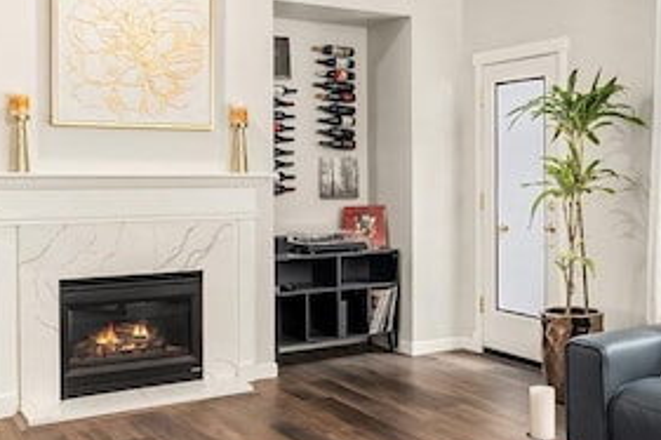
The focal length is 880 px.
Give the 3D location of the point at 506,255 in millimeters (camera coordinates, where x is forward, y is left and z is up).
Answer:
(6266, -1269, -257)

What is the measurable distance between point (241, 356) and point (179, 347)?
39 cm

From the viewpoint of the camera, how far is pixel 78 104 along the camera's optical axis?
5185 mm

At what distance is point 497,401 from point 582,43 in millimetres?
2299

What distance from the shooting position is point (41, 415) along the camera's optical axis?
485 cm

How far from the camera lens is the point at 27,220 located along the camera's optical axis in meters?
5.00

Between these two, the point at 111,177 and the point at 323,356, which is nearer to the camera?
the point at 111,177

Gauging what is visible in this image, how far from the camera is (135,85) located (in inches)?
210

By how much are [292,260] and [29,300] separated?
1965 millimetres

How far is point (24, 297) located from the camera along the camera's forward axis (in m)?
5.01

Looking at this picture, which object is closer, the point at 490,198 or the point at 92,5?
the point at 92,5

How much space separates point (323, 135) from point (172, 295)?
6.70ft

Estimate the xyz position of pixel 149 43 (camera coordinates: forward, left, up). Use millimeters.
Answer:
(5383, 1049, 1020)

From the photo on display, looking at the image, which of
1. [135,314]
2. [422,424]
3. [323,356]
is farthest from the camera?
[323,356]

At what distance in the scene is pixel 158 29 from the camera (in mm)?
5411

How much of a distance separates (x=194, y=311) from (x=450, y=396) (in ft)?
5.48

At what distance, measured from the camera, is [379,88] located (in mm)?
6962

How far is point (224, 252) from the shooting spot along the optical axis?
5.60 metres

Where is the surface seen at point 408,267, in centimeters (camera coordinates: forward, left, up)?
(655, -58, -36)

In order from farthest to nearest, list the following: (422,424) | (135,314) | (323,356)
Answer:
(323,356) > (135,314) > (422,424)

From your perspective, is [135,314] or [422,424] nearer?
[422,424]

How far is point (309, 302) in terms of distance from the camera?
661 centimetres

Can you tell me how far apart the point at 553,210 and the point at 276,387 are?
214cm
